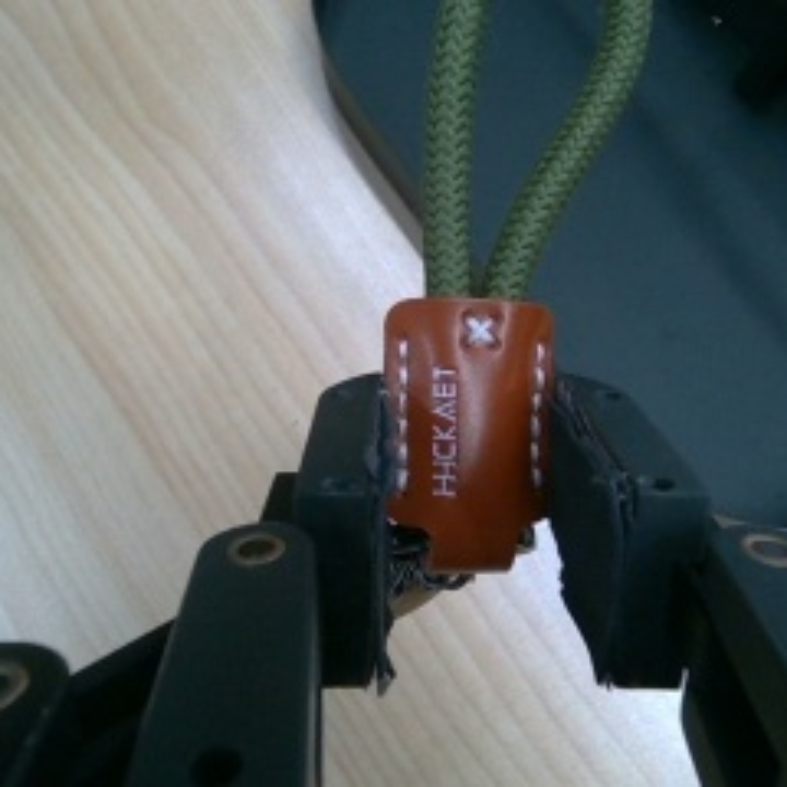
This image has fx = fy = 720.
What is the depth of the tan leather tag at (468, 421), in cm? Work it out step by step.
Physical size ≈ 3.3 cm
Edge pixels: (468, 300), (468, 572)
Size in the image = 572 - 300 = 272 px
Depth = focal length × physical size / size in the image = 720 × 3.3 / 272 = 8.7 cm
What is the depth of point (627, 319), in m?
0.260
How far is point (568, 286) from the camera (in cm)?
26.3
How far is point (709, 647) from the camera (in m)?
0.068
